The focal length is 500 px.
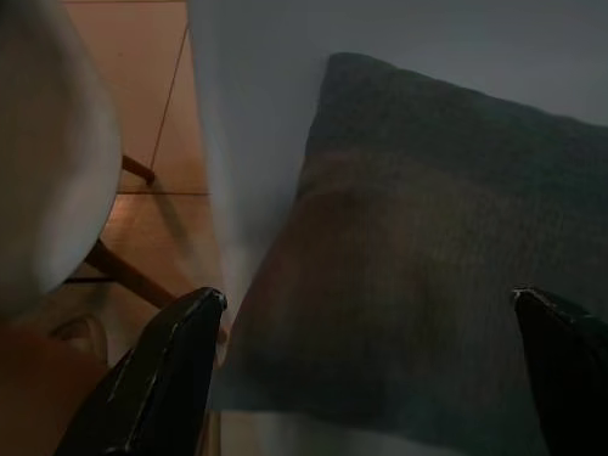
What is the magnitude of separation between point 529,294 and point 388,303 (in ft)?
0.432

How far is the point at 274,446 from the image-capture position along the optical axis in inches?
11.47

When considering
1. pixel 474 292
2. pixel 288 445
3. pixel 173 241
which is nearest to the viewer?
pixel 474 292

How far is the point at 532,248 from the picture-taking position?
9.28 inches

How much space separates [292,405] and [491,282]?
0.114 metres

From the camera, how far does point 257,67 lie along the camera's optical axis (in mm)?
331

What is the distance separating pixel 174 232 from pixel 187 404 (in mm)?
845

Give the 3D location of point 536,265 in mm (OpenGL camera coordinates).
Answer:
(112, -18, -231)

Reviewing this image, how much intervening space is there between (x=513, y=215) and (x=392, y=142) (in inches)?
3.22

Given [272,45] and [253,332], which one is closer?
[253,332]

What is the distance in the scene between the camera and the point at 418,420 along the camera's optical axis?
0.222m

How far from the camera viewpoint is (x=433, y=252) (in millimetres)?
240

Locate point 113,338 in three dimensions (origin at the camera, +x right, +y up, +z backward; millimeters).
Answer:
(-301, -176, -794)

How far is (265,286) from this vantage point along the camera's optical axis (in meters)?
0.267

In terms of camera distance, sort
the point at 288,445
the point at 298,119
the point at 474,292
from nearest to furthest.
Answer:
the point at 474,292, the point at 288,445, the point at 298,119

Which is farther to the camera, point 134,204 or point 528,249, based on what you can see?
point 134,204

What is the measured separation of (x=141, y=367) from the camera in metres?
0.079

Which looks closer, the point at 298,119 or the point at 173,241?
the point at 298,119

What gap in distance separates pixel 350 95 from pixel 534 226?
148 millimetres

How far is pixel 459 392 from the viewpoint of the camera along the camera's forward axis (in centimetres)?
21.7

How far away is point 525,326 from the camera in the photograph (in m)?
0.103

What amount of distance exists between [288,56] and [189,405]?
11.57 inches

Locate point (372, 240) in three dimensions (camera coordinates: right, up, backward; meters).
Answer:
(0.035, -0.006, -0.250)
